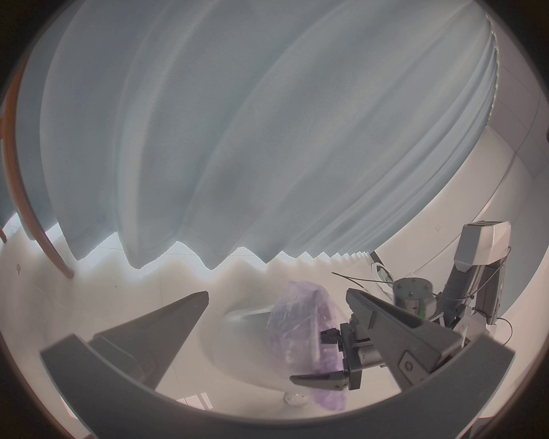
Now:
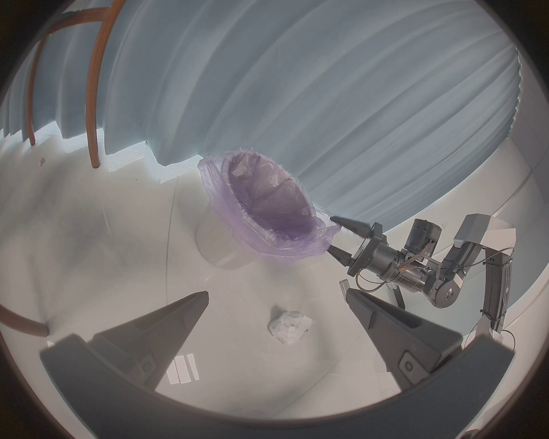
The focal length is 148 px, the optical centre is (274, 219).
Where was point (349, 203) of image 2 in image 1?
[346, 239]
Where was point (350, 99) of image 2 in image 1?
[342, 149]
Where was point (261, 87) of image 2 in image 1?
[232, 158]
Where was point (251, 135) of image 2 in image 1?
[231, 217]
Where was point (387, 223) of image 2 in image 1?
[384, 239]
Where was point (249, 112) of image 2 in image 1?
[224, 190]
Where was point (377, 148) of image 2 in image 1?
[371, 188]
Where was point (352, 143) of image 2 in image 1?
[346, 191]
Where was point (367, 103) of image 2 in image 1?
[362, 150]
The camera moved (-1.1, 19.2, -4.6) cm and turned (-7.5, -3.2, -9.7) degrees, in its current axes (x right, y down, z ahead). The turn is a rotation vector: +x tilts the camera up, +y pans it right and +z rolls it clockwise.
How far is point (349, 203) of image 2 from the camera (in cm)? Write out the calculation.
In image 1: (346, 239)
Lens distortion: too large to triangulate
Estimated depth: about 87.7 cm
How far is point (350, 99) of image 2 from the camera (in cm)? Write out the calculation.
In image 1: (342, 149)
Lens distortion: too large to triangulate
Estimated depth: about 36.5 cm
